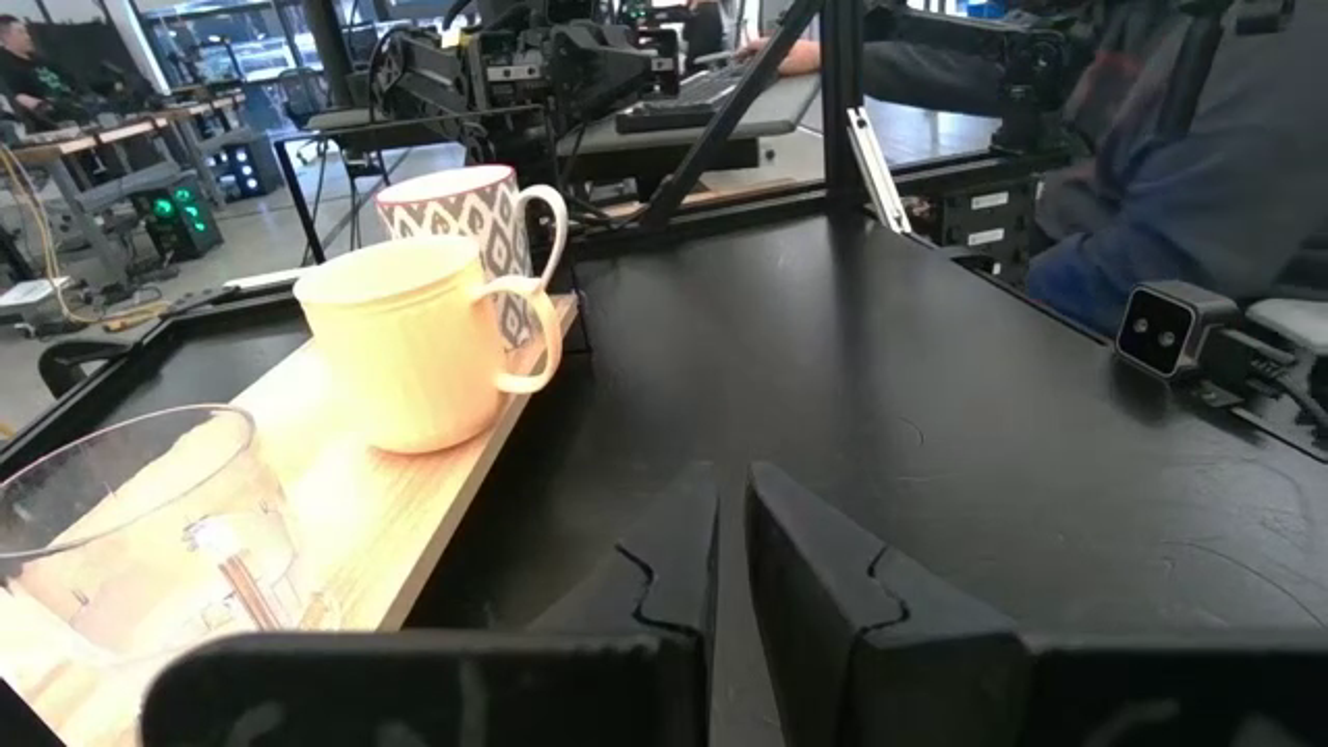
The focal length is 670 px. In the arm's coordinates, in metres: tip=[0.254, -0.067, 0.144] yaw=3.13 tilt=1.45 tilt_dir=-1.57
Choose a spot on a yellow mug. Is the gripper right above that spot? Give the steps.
Yellow mug: at (407, 339)
Spot straight below the gripper: below the image
Offset right in the image ≈ -0.131 m
Offset up in the image ≈ 0.182 m
Image right, in the arm's axes = (cos(yaw), sin(yaw)) = (cos(3.13), sin(3.13)) = (-1.000, 0.012)
Image up, in the arm's axes = (-sin(yaw), cos(yaw)) = (-0.012, -1.000)
Move = offset right × image right + offset up × image up = -0.131 × (-1.000, 0.012) + 0.182 × (-0.012, -1.000) = (0.129, -0.184) m
New position = tip + move = (0.254, -0.067) + (0.129, -0.184) = (0.383, -0.251) m
Length of the move = √(0.129² + (-0.184)²) = 0.225 m
Lined up (within 0.02 m)? 0.225 ≥ 0.02, so no
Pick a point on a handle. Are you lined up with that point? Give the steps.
Handle: at (528, 287)
Spot straight below the gripper: below the image
Offset right in the image ≈ -0.078 m
Offset up in the image ≈ 0.205 m
Image right, in the arm's axes = (cos(yaw), sin(yaw)) = (cos(3.13), sin(3.13)) = (-1.000, 0.012)
Image up, in the arm's axes = (-sin(yaw), cos(yaw)) = (-0.012, -1.000)
Move = offset right × image right + offset up × image up = -0.078 × (-1.000, 0.012) + 0.205 × (-0.012, -1.000) = (0.076, -0.206) m
New position = tip + move = (0.254, -0.067) + (0.076, -0.206) = (0.330, -0.273) m
Length of the move = √(0.076² + (-0.206)²) = 0.220 m
Lined up (within 0.02 m)? 0.220 ≥ 0.02, so no
